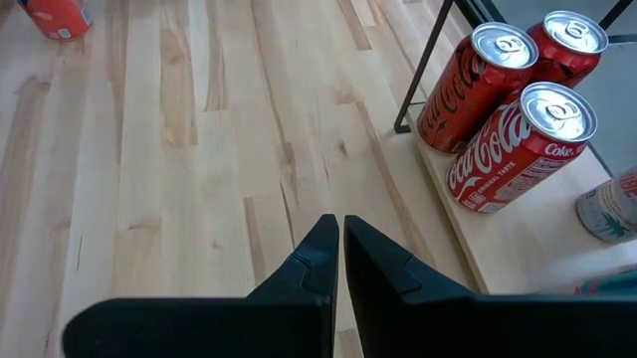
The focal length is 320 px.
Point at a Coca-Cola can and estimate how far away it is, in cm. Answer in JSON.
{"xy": [538, 129], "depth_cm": 21.9}
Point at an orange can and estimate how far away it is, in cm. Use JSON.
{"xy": [61, 18], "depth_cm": 42.4}
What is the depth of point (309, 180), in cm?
37.7
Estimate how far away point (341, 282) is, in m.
0.324
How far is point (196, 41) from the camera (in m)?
0.470
